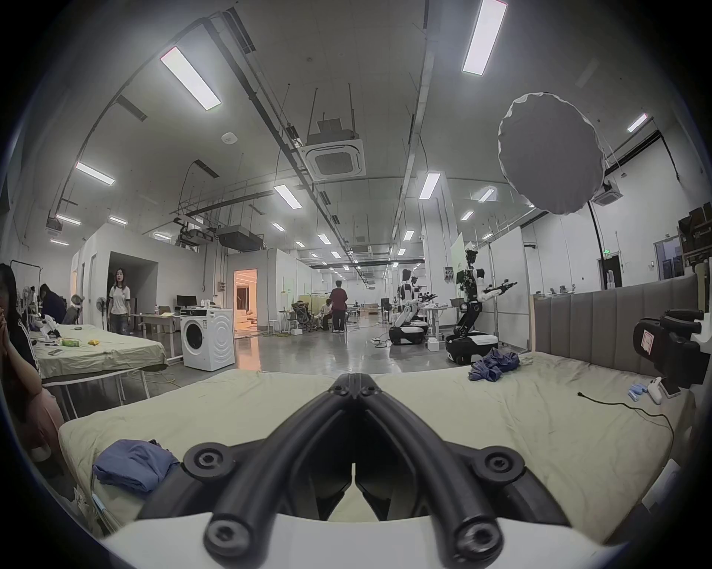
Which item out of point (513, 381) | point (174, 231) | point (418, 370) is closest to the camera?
point (513, 381)

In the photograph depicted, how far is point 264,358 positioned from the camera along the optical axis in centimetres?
350.7

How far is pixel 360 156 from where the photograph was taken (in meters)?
3.173

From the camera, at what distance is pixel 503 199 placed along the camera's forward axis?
7297 mm

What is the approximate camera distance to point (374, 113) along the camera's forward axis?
405.1cm

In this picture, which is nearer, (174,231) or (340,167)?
(340,167)

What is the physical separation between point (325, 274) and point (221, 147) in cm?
619.7

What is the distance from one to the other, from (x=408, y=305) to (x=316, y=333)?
11.854 feet

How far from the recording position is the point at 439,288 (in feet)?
20.673

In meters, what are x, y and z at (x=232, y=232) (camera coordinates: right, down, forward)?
(-4.111, -1.785, 6.137)

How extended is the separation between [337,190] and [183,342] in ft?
23.211

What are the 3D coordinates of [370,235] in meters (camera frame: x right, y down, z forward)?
(0.702, -2.377, 9.722)

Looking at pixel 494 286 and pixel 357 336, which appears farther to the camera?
pixel 357 336

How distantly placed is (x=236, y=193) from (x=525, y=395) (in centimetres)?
870.7

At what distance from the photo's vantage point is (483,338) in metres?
2.422

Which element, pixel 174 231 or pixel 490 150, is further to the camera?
pixel 174 231

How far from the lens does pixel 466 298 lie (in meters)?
2.788

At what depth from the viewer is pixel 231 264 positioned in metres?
7.656

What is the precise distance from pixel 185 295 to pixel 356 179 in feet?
24.402

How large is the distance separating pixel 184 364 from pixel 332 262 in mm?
7316

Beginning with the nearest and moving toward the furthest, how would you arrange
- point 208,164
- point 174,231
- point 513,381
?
1. point 513,381
2. point 208,164
3. point 174,231

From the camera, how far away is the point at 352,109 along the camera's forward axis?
3.837 m

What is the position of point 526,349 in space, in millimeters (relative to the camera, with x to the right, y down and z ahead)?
(2376, 900, 2216)
